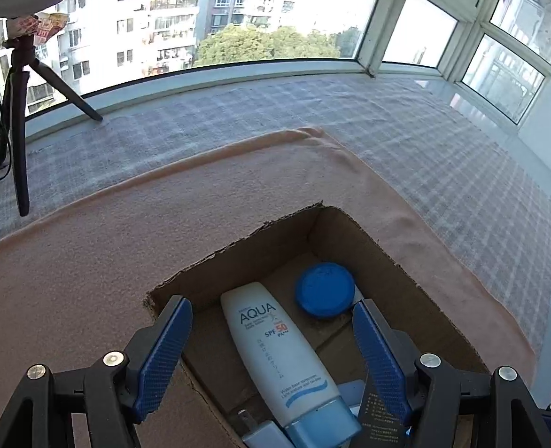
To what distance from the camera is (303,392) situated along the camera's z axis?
15.7 centimetres

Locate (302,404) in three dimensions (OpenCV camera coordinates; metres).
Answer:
(0.017, 0.110, 0.152)

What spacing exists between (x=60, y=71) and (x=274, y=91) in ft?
1.268

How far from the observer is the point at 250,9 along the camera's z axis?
0.441m

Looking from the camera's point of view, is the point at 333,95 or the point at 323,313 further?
the point at 333,95

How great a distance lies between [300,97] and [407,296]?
1.425 ft

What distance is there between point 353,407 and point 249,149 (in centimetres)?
31.6

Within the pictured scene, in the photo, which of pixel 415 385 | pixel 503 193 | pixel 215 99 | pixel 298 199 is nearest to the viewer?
pixel 415 385

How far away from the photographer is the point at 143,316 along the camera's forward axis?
21.1 centimetres

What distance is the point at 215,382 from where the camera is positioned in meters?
0.187

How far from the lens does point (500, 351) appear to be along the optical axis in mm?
247

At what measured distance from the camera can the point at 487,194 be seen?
0.469 meters

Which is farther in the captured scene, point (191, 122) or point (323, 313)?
point (191, 122)

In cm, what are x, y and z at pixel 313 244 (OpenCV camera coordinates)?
(3.6, 2.0, 27.3)

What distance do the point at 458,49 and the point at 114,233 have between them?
1.476 meters

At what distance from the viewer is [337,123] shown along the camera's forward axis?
0.479 meters

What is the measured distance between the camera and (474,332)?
0.856 ft

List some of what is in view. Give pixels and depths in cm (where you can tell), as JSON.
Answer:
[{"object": "blue round lid", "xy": [326, 289], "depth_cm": 23.8}, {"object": "checked cloth", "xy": [436, 147], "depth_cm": 52.5}, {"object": "white AQUA sunscreen tube", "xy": [281, 349], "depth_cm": 18.1}, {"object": "small tripod", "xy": [19, 100]}, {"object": "open cardboard box", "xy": [266, 234], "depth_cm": 21.5}, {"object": "dark card", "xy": [379, 434], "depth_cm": 15.2}]
